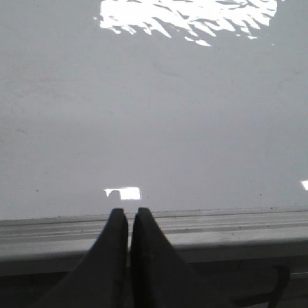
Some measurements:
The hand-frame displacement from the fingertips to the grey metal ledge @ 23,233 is 54 mm left, 29 mm down and 39 mm forward.
